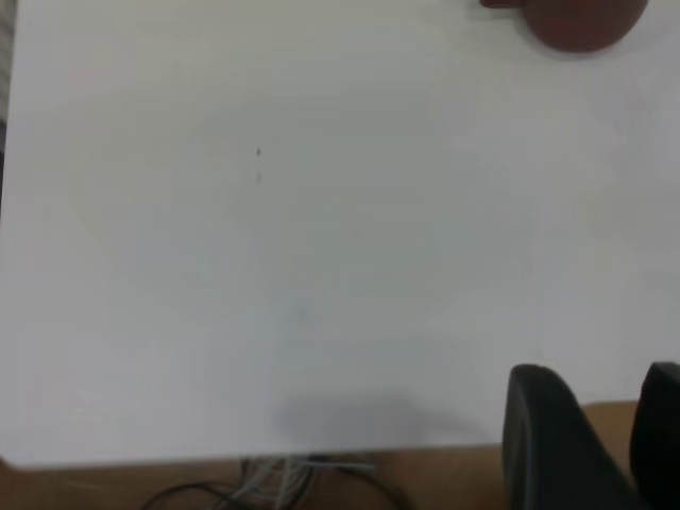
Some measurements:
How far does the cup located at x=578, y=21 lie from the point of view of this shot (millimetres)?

483 mm.

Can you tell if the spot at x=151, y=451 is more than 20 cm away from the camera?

Yes.

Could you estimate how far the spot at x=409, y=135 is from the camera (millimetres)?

521 mm.

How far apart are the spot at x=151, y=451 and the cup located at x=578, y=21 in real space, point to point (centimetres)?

44.9 cm.

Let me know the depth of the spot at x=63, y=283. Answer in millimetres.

526 mm.

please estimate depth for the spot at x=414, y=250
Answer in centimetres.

50.0 cm.

